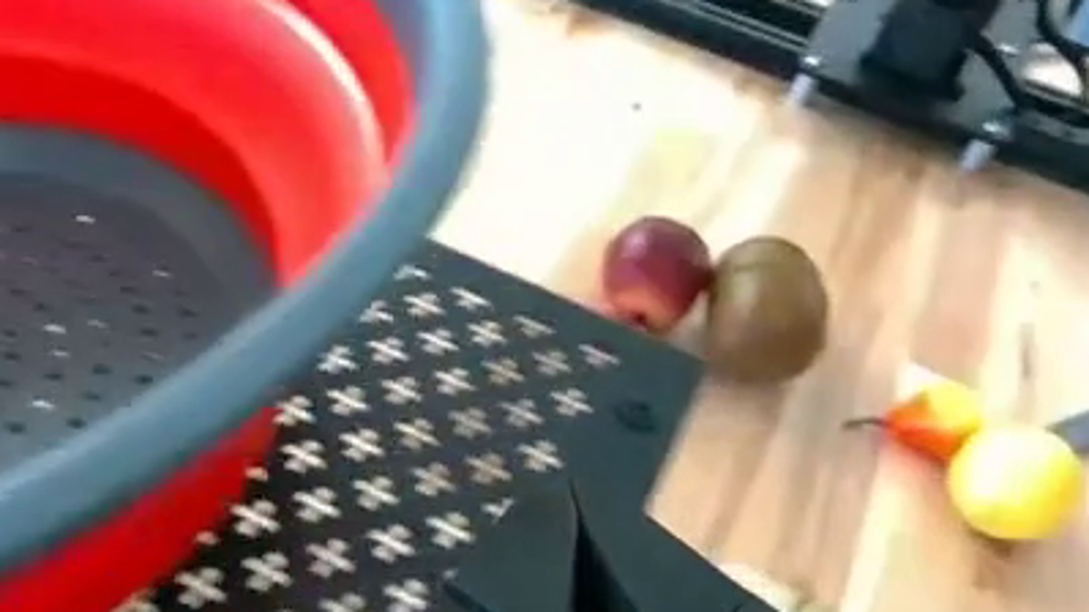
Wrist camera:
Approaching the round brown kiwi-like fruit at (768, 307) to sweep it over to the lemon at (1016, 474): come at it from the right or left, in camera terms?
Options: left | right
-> left
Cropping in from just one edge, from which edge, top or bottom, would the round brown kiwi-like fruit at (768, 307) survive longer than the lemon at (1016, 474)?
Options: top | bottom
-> bottom
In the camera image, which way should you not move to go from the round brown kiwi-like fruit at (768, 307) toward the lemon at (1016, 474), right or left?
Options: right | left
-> left
